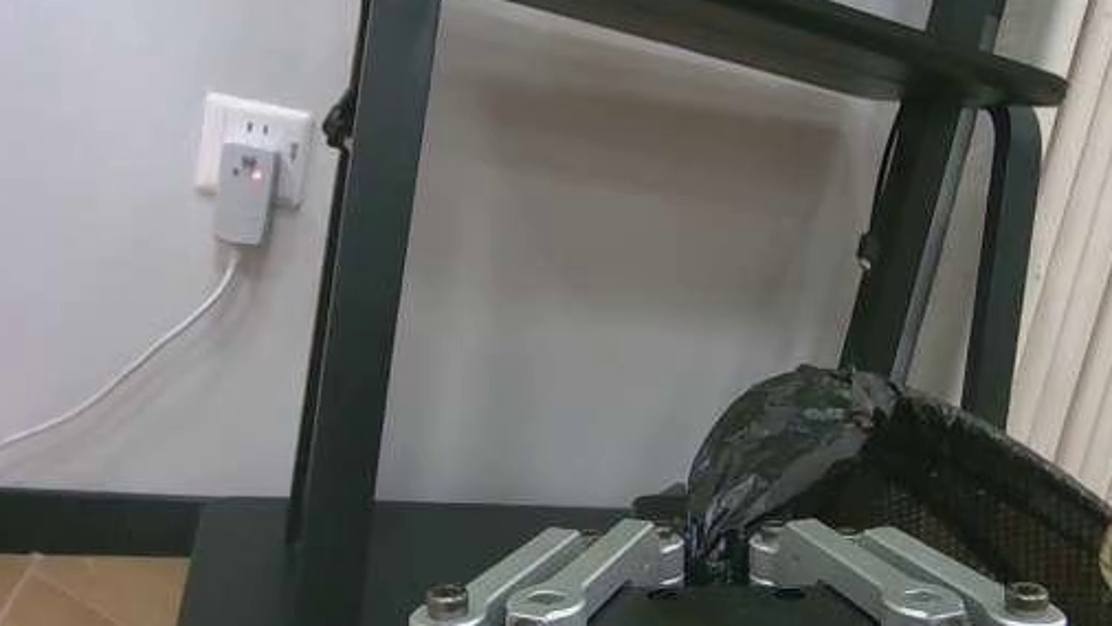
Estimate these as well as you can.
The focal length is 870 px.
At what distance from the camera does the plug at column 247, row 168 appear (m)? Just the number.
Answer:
0.734
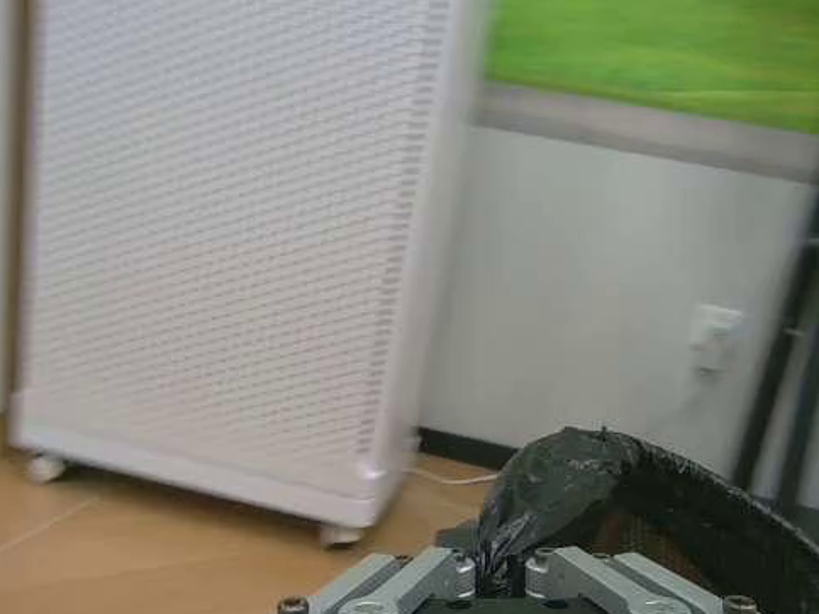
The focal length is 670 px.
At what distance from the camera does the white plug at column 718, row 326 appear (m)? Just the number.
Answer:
1.317
